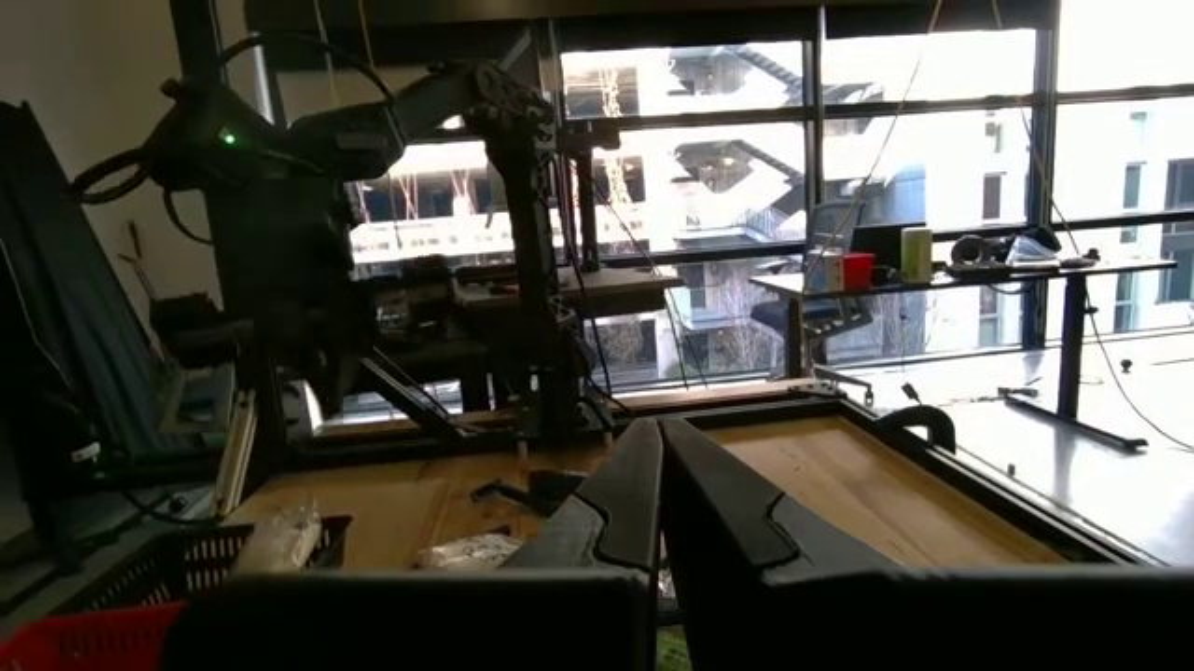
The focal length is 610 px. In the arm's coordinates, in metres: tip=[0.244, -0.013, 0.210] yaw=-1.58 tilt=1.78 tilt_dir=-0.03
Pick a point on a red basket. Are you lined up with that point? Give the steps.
Red basket: at (105, 640)
Spot straight below the gripper: below the picture
Gap right in the picture: about -0.326 m
Gap up in the picture: about 0.222 m
Picture right, in the arm's axes = (cos(yaw), sin(yaw)) = (cos(-1.58), sin(-1.58)) = (-0.009, -1.000)
Picture up, in the arm's axes = (-sin(yaw), cos(yaw)) = (1.000, -0.009)
Move = gap right * picture right + gap up * picture up = -0.326 * (-0.009, -1.000) + 0.222 * (1.000, -0.009) = (0.225, 0.324) m
Goal = tip + move = (0.244, -0.013) + (0.225, 0.324) = (0.469, 0.311) m
Length of the move = sqrt(0.225^2 + 0.324^2) = 0.394 m
Lined up (within 0.02 m)? 0.394 >= 0.02, so no
